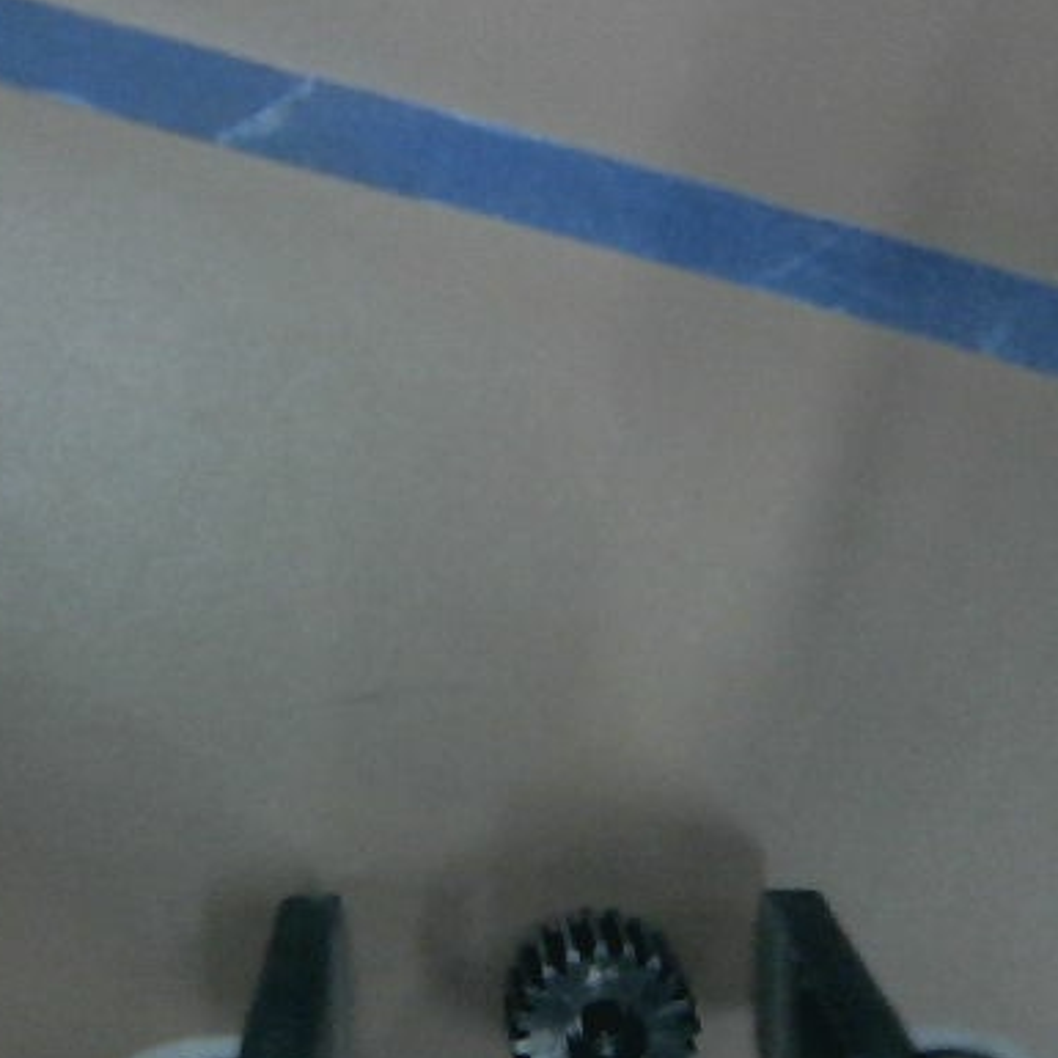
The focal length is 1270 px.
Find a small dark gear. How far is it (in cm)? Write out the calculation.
Location: (597, 1001)
Endpoints: (512, 1047), (686, 984)
Size in the image = √((686 - 512)² + (1047 - 984)²) = 185 px
Actual size ≈ 2.2 cm
Depth = focal length × actual size / size in the image = 1270 × 2.2 / 185 = 15.1 cm
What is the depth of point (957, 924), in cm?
15.7
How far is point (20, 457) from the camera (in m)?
0.148
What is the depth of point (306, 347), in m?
0.147
